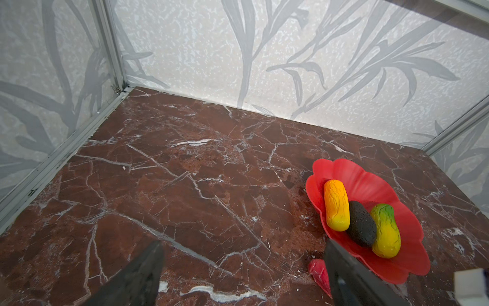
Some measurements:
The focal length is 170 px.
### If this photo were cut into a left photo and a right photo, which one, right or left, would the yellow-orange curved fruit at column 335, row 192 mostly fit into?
Right.

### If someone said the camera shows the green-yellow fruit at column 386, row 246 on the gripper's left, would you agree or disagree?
Disagree.

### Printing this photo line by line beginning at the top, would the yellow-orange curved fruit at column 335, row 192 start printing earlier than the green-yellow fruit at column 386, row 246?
Yes.

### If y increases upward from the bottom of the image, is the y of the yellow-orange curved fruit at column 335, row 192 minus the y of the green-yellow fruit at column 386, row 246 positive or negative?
Positive.

